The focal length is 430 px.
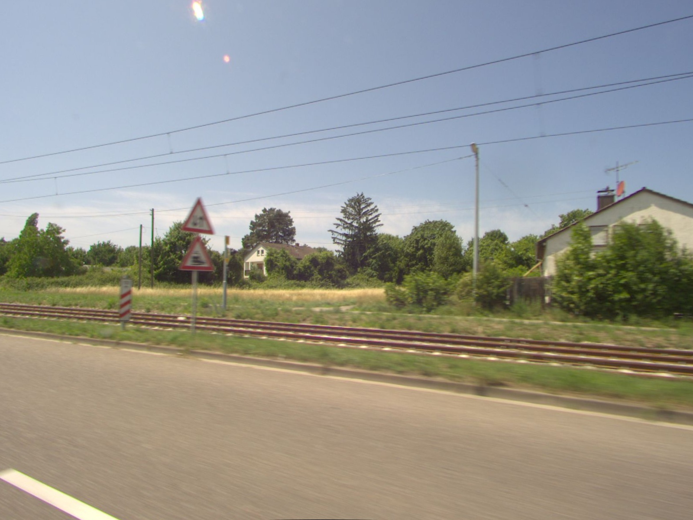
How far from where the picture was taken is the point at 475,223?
21607 mm

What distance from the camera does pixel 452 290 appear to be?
22.9m

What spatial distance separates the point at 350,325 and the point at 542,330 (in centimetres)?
640

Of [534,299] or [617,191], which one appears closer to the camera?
[534,299]

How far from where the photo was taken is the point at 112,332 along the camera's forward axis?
9.10 meters

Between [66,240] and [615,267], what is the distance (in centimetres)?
6091

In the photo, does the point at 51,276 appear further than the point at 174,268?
No

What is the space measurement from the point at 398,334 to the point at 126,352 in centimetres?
872

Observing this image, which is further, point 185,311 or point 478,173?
point 478,173

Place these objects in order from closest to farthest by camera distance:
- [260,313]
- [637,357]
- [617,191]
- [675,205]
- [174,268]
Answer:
[637,357] < [260,313] < [675,205] < [617,191] < [174,268]

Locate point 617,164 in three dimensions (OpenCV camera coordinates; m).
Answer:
(17.88, -6.03, 29.40)

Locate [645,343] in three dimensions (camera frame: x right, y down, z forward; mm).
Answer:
(8451, 2281, 12591)

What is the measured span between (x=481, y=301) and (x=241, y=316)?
37.8 feet

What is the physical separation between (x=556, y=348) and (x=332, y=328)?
7.05 m

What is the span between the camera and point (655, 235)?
18.8 meters

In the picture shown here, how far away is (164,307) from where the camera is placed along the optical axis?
20175mm

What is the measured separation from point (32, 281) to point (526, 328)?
51603 mm

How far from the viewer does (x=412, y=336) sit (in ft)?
46.2

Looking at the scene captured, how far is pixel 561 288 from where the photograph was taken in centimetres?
1984

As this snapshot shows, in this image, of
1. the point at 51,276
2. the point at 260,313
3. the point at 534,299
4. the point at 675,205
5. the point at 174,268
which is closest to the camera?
the point at 260,313

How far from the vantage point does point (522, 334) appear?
13851 mm

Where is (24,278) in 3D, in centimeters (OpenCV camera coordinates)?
(-3703, 206, 4677)

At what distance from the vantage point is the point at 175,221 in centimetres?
6500
